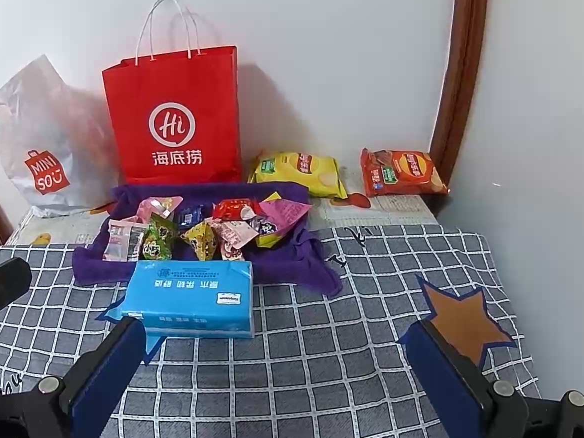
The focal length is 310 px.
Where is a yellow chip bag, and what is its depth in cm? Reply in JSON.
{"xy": [300, 172], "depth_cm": 59.4}
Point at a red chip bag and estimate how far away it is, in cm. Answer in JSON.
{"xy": [403, 172], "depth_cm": 61.6}
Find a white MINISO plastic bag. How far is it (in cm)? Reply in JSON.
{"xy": [40, 147], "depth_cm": 42.4}
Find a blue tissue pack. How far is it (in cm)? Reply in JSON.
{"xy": [190, 302], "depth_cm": 33.3}
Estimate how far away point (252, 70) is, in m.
0.546
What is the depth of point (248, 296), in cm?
34.5
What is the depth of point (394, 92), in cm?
58.6
